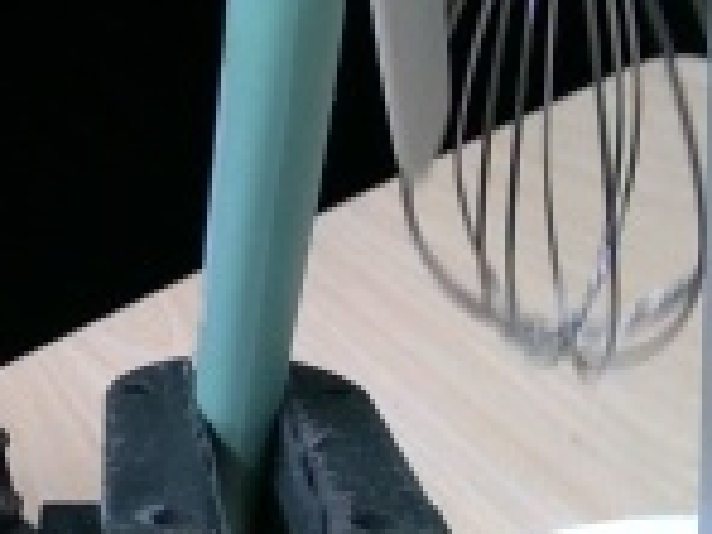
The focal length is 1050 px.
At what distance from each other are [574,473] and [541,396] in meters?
0.044

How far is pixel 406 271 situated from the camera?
0.520 meters

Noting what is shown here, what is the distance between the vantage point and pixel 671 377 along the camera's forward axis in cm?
42.9

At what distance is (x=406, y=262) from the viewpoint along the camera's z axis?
0.528 meters

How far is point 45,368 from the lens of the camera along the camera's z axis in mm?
499

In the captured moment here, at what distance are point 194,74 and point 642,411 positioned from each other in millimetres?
791

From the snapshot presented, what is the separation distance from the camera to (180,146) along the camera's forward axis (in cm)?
113.7

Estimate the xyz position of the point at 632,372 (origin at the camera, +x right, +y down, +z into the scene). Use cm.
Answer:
(10.3, 4.2, 43.5)

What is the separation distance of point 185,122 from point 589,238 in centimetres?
68.7

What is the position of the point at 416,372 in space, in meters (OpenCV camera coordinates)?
(0.023, 0.045, 0.454)

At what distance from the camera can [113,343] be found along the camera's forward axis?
19.88 inches

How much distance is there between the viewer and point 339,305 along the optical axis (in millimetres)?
506

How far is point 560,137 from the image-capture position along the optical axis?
1.992ft

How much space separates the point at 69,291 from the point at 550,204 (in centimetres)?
72.9

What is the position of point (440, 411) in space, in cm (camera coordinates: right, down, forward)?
(3.2, 5.8, 43.2)

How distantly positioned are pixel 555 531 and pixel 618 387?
0.259 ft

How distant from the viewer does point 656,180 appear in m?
0.551

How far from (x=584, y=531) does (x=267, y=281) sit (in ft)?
0.951
